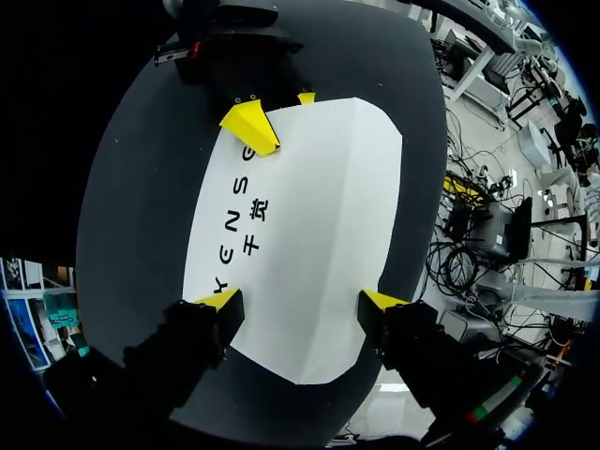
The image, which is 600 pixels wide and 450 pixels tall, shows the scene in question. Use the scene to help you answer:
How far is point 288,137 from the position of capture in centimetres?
12.4

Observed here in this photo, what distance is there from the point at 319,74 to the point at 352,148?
19.2cm

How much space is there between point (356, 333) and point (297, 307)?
53 millimetres

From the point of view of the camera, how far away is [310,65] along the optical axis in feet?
0.708

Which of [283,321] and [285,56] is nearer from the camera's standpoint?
[283,321]

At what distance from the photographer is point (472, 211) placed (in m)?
0.758

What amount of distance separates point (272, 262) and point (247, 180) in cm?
6.2

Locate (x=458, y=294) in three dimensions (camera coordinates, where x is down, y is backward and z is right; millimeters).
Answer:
(374, -708, 790)

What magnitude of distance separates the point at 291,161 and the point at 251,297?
90 mm

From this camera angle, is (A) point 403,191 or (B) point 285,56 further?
(A) point 403,191

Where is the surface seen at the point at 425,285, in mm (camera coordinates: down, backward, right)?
(308, -768, 584)

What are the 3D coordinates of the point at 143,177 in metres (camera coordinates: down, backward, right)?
(-0.065, -0.227, -0.241)

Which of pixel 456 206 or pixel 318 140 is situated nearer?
pixel 318 140

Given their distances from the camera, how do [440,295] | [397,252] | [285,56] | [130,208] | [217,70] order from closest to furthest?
[217,70] < [285,56] < [397,252] < [130,208] < [440,295]

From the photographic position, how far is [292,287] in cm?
10.6

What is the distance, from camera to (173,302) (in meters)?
0.202

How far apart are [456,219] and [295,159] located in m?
1.014

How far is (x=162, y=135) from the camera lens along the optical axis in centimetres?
23.1

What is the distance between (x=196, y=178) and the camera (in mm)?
214

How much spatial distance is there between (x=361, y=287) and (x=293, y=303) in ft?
0.141

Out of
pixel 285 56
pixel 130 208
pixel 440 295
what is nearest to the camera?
pixel 285 56

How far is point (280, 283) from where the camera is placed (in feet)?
0.361

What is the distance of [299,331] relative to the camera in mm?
100
